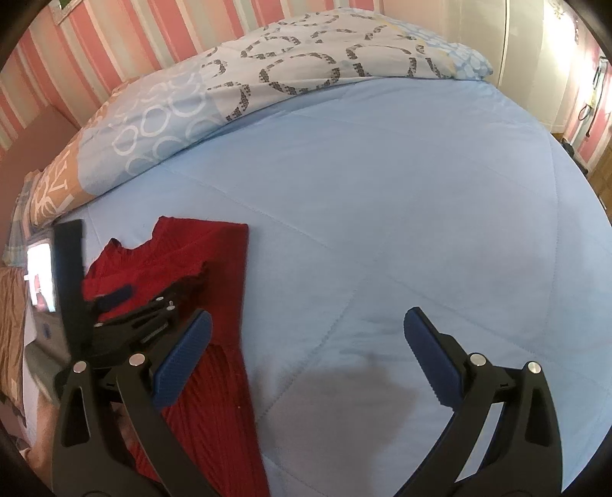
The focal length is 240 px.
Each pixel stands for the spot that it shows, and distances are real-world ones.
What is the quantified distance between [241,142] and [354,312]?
38.7 centimetres

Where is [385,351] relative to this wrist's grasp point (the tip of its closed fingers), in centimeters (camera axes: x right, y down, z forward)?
(7.9, 7.0, 8.2)

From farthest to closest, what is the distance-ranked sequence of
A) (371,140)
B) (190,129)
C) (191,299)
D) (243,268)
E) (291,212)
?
(190,129), (371,140), (291,212), (243,268), (191,299)

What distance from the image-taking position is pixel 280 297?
262 mm

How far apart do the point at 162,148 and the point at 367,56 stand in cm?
52.4

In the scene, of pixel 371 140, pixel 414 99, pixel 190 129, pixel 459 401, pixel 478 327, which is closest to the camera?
pixel 459 401

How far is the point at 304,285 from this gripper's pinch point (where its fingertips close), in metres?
0.135

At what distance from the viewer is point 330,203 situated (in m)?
0.313

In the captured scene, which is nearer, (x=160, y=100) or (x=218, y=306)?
(x=218, y=306)

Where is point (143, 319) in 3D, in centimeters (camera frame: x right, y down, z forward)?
(-12.6, 5.7, 14.5)

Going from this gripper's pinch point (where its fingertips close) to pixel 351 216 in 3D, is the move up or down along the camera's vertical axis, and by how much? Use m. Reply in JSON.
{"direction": "up", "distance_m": 0.074}

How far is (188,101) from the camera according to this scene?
0.408 m

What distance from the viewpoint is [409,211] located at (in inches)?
11.09

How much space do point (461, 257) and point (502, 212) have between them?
114 millimetres

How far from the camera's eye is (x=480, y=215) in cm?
25.5

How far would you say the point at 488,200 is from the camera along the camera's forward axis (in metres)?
0.262

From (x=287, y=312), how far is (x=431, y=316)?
0.514ft

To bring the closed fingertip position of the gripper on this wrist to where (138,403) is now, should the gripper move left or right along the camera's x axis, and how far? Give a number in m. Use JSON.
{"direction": "left", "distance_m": 0.049}

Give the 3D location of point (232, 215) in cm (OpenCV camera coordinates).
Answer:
(-11.0, -4.5, 34.0)

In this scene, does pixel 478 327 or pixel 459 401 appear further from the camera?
pixel 478 327

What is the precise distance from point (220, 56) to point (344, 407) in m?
0.815

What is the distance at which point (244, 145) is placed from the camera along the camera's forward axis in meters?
0.427

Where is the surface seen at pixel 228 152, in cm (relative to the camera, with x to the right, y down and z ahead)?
(-15.4, -18.4, 42.8)

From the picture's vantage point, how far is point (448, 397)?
0.200 feet

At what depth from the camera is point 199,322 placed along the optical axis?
97mm

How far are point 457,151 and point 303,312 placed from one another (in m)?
0.348

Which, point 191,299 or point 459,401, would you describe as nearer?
point 459,401
